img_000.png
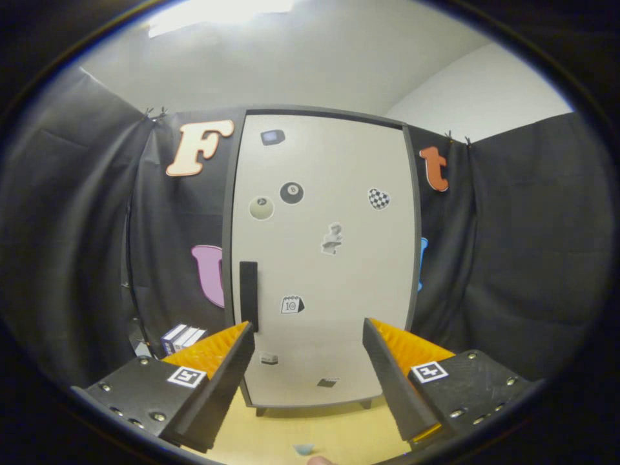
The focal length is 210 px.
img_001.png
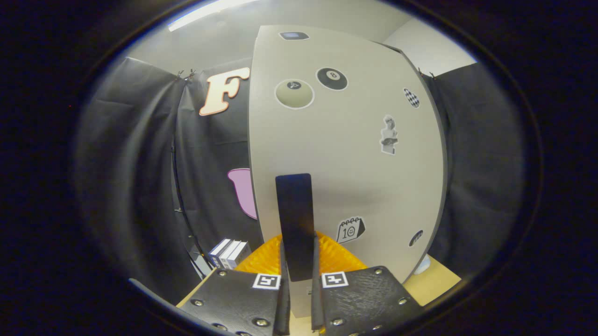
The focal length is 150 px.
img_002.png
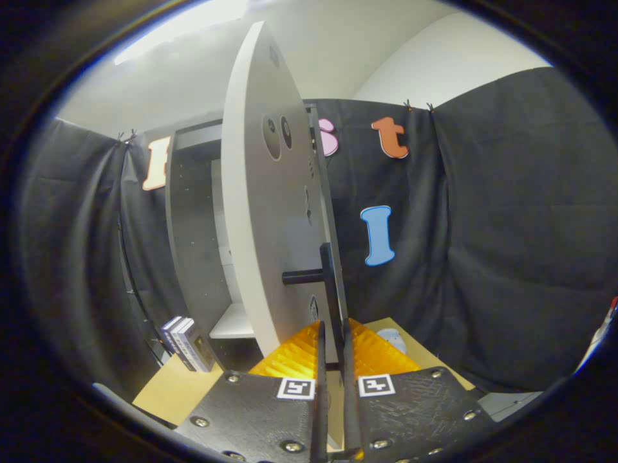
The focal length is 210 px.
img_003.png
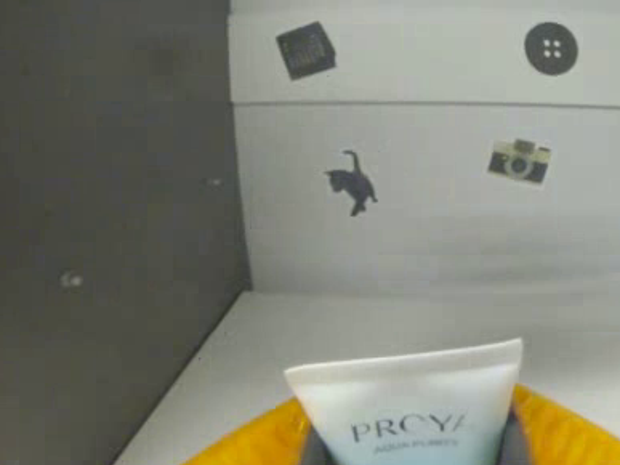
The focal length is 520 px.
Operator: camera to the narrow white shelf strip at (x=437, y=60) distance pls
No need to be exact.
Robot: approx. 334 millimetres
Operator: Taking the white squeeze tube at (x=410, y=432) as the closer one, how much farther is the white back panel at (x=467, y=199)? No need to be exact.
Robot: approx. 250 millimetres
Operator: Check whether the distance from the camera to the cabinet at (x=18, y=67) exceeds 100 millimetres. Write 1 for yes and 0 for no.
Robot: 1
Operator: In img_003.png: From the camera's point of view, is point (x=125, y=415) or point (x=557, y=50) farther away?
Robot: point (x=557, y=50)
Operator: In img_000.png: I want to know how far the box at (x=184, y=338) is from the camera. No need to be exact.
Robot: approx. 539 millimetres
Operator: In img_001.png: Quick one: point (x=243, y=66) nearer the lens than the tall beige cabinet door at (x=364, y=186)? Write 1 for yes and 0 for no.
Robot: 0
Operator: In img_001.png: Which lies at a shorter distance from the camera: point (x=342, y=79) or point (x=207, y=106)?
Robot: point (x=342, y=79)
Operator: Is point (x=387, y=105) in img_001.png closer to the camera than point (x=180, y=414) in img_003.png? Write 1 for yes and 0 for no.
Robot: 1
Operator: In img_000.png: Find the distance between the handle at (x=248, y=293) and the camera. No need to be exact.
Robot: approx. 333 millimetres
